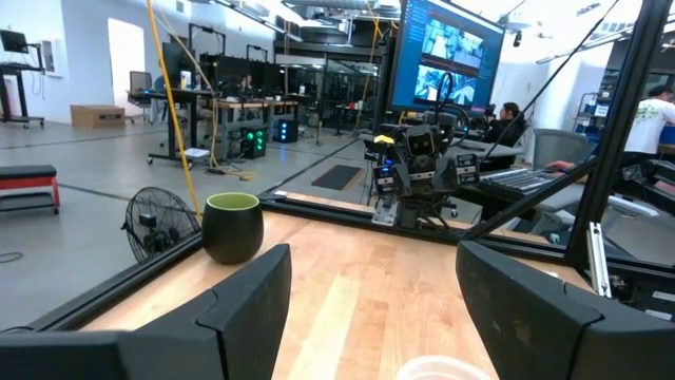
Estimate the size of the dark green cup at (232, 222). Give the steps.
Physical size ≈ 12.4 cm
Edge pixels: (232, 192), (232, 264)
Size in pixels = 264 − 192 = 72 px
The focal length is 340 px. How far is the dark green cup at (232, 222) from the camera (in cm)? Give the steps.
Depth = focal length × physical size ÷ size in pixels = 340 × 12.4 ÷ 72 = 58.6 cm
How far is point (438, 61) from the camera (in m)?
1.290
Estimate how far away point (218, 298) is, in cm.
6.9
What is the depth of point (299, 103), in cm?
570.9
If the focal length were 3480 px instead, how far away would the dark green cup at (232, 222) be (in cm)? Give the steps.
Depth = focal length × physical size ÷ size in pixels = 3480 × 12.4 ÷ 72 = 599.3 cm
